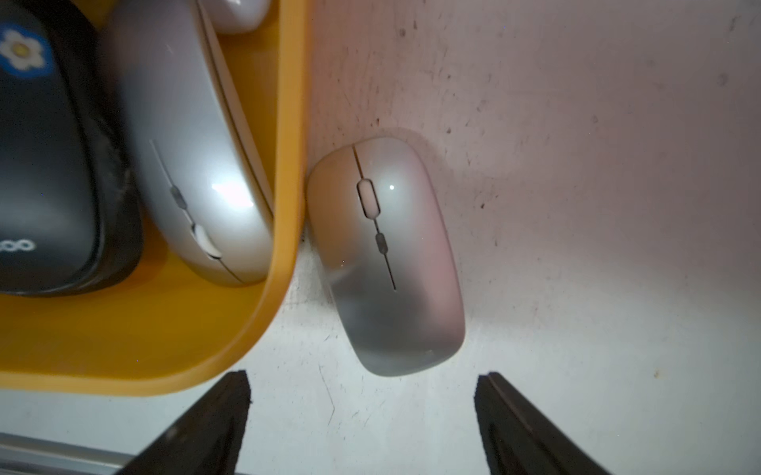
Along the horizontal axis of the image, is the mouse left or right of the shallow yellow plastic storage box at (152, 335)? right
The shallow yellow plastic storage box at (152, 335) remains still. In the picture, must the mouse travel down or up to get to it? down
